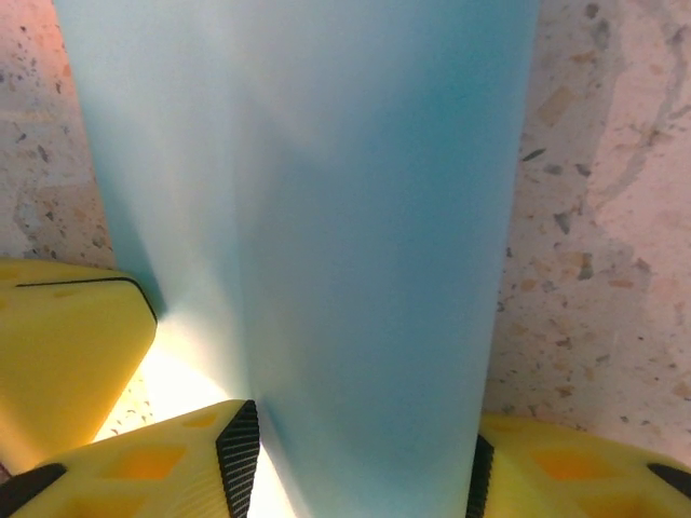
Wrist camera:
Distance between the spot at column 314, row 24 and the paper seen at column 324, row 216 please
Best guess: 30 mm.
Could you check which is nearer to the camera, the spot at column 567, row 463 or the spot at column 164, row 250?
Looks like the spot at column 567, row 463.
For this image, determine the depth of the paper seen at column 324, row 216.
The paper seen at column 324, row 216 sits about 73 mm away.
the spot at column 380, row 44 vs the spot at column 122, row 310, which is further away
The spot at column 122, row 310, by depth.
How far away from the viewer does the spot at column 70, row 58 sit?
Around 83 mm.
Give the depth of the spot at column 32, row 299 relative to the camera.
The camera is 77 mm from the spot at column 32, row 299.
How far is the spot at column 314, row 24 from where the picture was taken?
The camera is 63 mm from the spot at column 314, row 24.
Estimate the distance that separates the spot at column 164, row 250 and the spot at column 70, row 58.
I get 42 mm.
